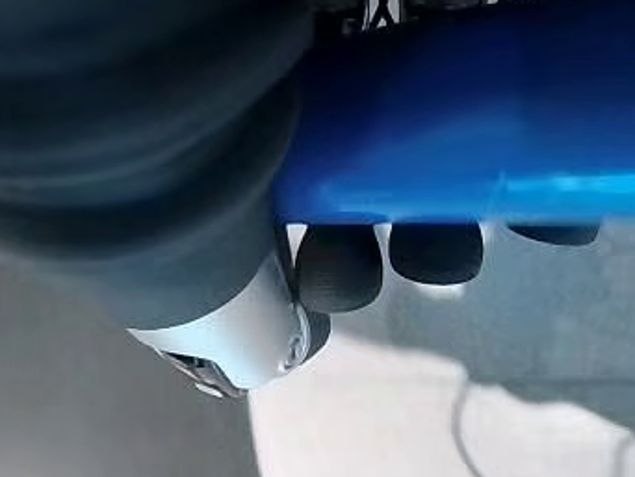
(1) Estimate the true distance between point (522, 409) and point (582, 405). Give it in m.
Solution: 0.04 meters or so.
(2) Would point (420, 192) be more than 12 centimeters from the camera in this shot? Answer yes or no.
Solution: No
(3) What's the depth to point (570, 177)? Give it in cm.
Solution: About 7 centimeters.
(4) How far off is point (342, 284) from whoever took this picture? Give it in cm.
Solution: It's about 12 centimeters away.
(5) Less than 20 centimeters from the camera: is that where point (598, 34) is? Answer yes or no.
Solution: Yes
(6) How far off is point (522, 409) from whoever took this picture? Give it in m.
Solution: Roughly 0.45 meters.
